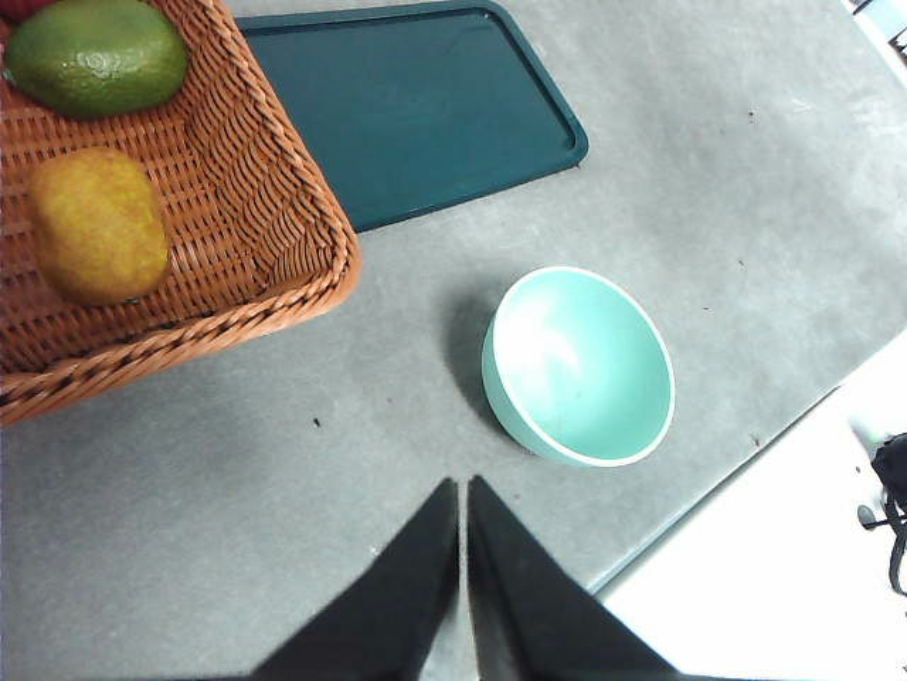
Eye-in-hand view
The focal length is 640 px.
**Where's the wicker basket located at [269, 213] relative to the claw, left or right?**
left

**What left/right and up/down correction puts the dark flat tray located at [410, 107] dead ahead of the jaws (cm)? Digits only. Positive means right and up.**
-3.9, +6.7

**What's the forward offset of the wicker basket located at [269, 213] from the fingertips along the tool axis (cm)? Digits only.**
23.9

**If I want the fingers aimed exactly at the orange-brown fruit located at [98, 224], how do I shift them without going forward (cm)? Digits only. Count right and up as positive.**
-15.8, +2.1

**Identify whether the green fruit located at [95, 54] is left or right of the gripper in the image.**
left

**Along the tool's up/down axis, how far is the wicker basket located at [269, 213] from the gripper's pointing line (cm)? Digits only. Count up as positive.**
+1.5

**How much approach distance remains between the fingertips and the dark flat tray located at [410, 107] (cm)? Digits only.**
38.1

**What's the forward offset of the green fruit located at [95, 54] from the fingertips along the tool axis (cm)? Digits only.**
23.3

